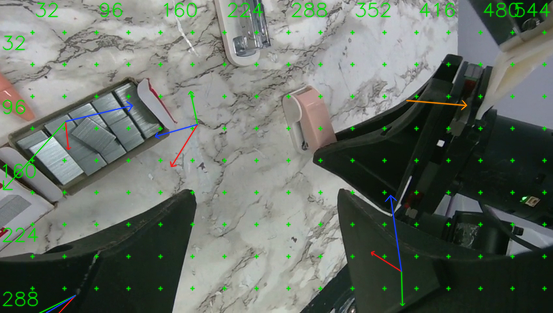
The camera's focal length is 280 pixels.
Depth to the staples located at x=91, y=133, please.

16 centimetres

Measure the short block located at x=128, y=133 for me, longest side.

2 centimetres

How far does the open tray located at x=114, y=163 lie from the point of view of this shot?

17 centimetres

